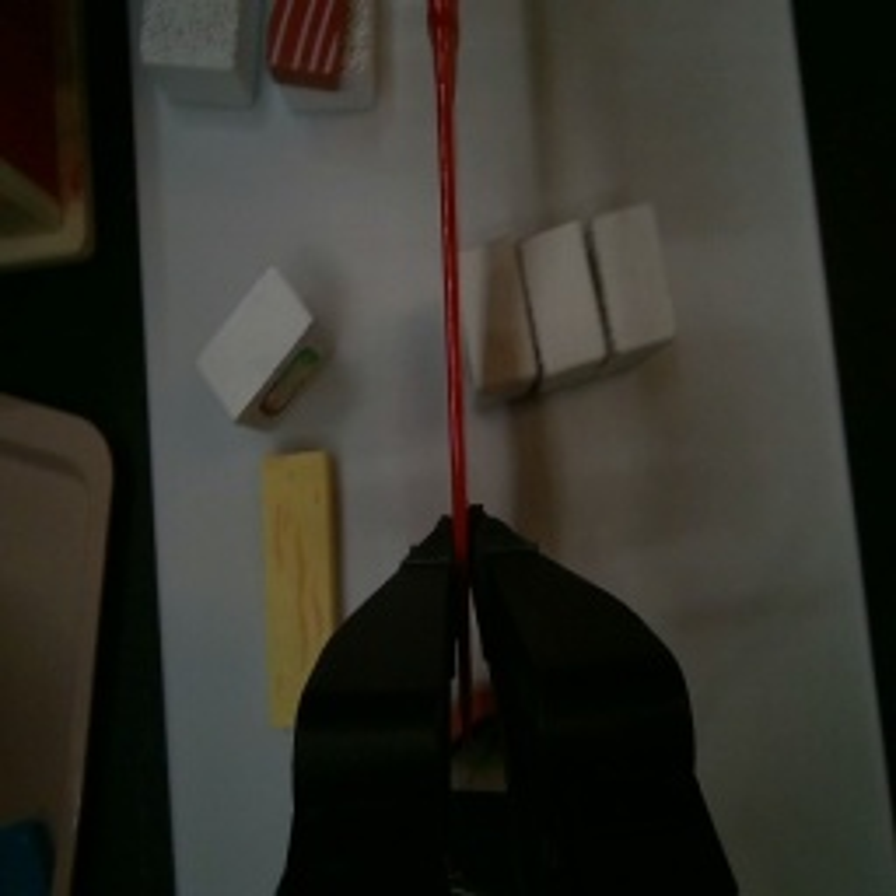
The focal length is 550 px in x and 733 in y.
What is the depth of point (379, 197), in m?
0.225
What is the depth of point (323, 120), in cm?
22.6
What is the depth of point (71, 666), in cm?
21.8
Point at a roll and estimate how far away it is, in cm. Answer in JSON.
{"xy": [561, 313], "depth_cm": 18.2}
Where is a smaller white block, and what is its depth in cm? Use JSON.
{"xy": [260, 355], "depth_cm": 18.9}
